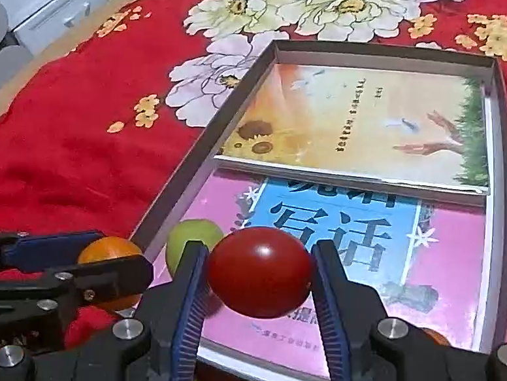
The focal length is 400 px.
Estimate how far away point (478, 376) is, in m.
0.064
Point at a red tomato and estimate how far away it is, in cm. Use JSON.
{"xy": [261, 270], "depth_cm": 10.5}
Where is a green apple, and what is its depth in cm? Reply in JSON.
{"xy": [192, 229], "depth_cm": 23.2}
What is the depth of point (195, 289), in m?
0.096
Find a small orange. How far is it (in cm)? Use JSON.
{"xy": [108, 247], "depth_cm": 18.4}
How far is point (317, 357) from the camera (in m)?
0.195
